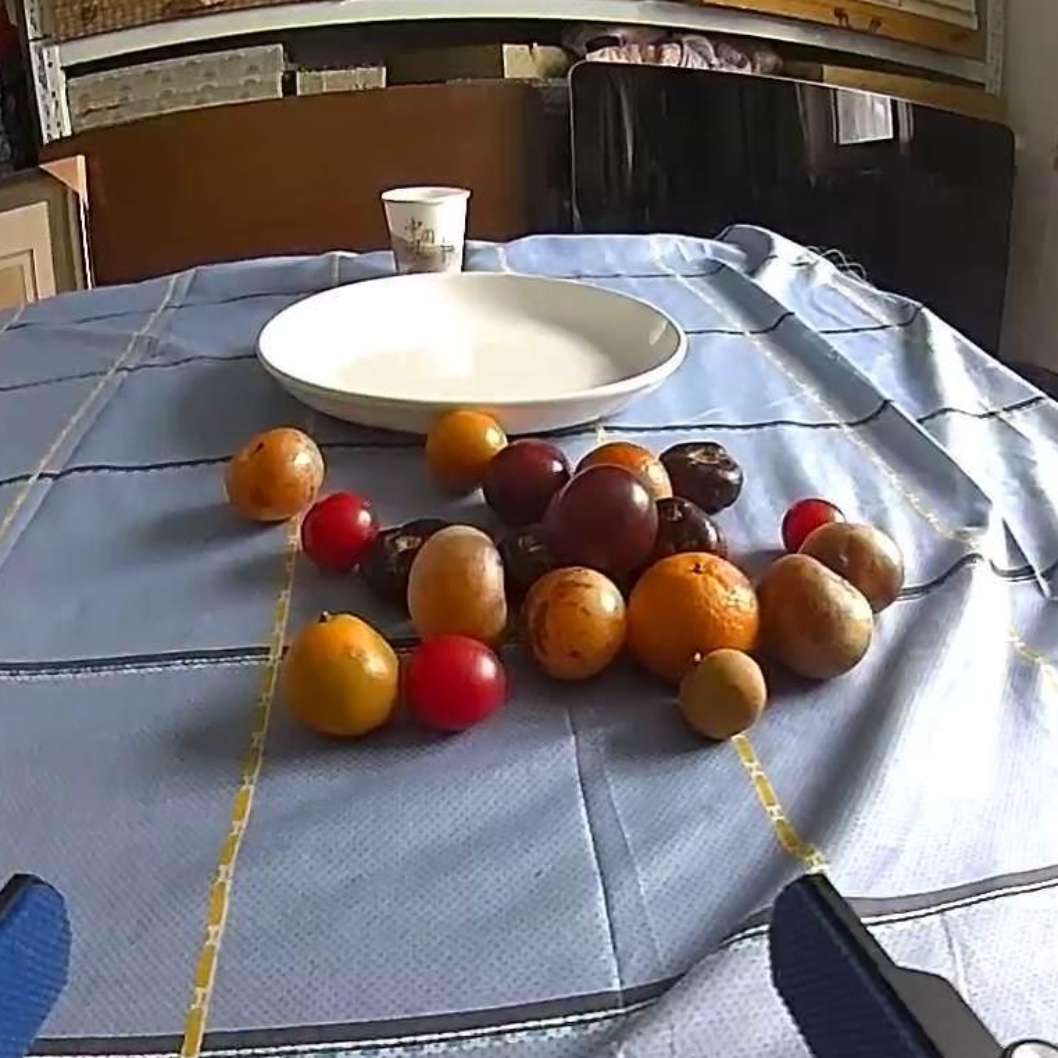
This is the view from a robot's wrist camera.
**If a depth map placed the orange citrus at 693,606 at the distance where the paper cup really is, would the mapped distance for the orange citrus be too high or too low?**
too high

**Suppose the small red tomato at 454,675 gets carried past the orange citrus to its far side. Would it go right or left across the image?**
right

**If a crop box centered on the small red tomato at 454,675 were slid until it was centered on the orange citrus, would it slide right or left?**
right

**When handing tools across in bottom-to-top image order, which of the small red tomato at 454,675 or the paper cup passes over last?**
the paper cup

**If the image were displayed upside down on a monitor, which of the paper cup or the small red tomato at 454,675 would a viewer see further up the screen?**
the small red tomato

